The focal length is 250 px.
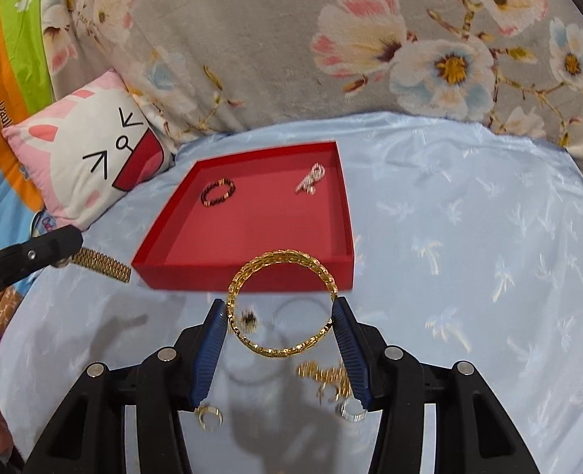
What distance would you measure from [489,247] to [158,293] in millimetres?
403

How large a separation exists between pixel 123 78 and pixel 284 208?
2.025 ft

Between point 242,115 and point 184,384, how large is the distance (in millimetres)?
560

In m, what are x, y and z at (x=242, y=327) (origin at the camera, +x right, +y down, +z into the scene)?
(-0.047, 0.086, 0.229)

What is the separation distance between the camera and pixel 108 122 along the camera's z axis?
1.396 ft

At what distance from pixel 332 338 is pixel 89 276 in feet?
1.25

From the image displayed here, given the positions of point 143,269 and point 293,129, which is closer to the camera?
point 143,269

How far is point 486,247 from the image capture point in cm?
23.6

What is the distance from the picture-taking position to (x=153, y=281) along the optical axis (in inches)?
10.32

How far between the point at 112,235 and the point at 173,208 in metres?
0.17

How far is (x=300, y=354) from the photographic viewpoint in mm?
202

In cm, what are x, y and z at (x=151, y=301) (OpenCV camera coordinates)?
(-16.7, 7.8, 26.5)

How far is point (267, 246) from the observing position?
0.994 feet

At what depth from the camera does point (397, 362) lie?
7.0 cm

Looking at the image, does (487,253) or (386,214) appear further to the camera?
(386,214)

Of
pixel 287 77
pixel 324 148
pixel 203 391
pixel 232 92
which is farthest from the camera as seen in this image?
pixel 232 92

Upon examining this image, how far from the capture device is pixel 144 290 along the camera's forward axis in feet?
0.92

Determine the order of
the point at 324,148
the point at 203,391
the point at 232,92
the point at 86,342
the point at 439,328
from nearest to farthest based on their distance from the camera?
the point at 203,391 < the point at 439,328 < the point at 86,342 < the point at 324,148 < the point at 232,92

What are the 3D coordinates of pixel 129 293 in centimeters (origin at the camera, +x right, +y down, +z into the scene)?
(-21.2, 7.3, 27.8)

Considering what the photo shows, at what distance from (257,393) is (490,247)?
0.29 meters

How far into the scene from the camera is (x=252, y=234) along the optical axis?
0.32 m

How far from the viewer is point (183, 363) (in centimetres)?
7.2

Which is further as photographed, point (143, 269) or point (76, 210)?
point (76, 210)
